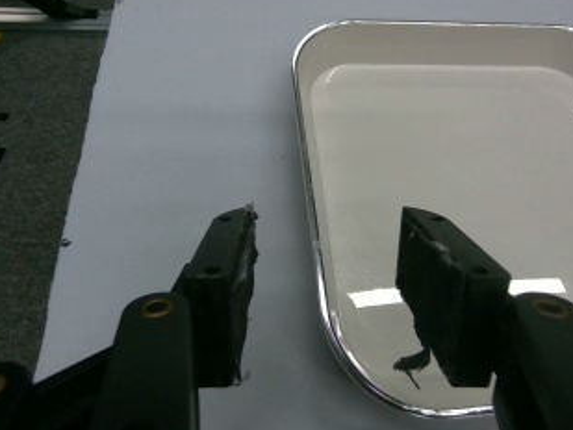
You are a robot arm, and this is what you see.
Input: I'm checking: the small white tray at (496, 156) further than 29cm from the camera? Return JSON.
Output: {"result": false}
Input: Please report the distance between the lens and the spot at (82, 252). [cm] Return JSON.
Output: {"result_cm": 14.4}
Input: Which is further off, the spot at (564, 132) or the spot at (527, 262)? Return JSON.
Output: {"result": "spot at (564, 132)"}
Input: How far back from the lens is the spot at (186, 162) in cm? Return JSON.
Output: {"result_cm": 16.3}
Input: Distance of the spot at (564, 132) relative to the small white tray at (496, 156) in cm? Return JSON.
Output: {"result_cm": 4.2}
